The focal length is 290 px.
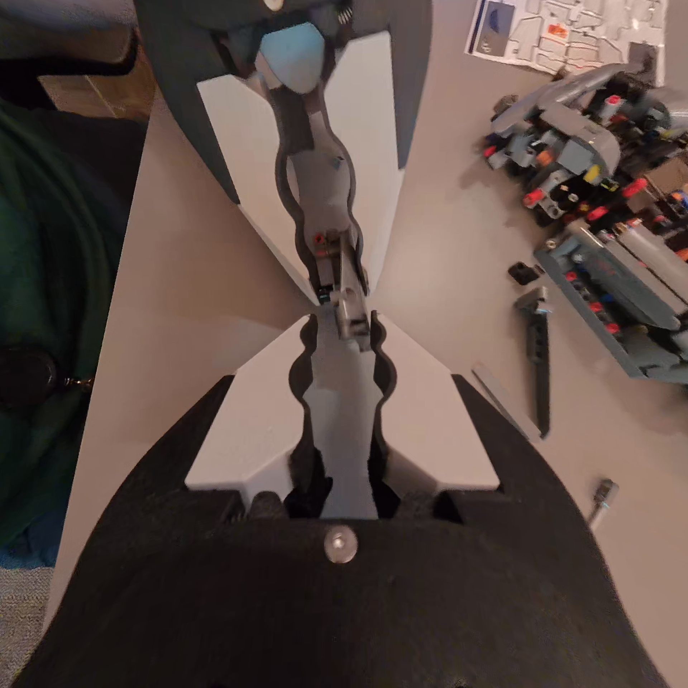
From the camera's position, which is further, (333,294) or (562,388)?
(562,388)

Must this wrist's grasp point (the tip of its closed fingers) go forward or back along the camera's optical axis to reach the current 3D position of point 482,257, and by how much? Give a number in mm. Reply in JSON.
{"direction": "forward", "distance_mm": 44}

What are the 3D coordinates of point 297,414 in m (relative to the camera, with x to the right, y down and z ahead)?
(-0.013, 0.019, 0.079)

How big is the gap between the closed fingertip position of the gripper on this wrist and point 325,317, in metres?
0.033

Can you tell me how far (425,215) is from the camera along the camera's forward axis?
20.1 centimetres

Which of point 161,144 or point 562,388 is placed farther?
point 161,144

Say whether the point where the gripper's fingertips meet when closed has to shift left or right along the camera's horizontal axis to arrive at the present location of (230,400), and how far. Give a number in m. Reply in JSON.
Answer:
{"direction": "left", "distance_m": 0.033}

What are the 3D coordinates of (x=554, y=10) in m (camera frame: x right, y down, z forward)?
(0.180, -0.285, 0.247)

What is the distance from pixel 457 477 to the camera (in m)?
0.064

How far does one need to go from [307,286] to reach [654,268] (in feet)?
0.593

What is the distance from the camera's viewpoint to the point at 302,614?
0.137 feet

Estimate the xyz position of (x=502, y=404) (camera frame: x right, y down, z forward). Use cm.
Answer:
(9.3, 3.5, 16.9)

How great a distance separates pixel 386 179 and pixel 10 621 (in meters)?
1.315

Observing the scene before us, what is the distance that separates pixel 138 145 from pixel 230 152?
0.837 feet

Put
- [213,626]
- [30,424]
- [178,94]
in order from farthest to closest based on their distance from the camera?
[30,424], [178,94], [213,626]

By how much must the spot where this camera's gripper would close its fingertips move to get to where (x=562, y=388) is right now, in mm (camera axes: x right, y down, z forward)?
(134, 43, 26)

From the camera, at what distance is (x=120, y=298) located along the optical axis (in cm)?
17.9

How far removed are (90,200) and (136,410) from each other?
0.189 meters

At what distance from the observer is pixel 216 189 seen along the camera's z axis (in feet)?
0.652

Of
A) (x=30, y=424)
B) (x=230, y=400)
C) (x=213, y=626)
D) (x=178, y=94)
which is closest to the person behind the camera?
(x=213, y=626)

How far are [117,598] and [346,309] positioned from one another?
0.116 metres

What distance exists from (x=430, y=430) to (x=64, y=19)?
381mm

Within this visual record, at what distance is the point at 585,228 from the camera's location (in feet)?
0.539

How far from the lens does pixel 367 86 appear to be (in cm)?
10.3

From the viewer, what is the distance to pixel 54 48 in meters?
0.290

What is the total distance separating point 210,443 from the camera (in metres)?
0.071
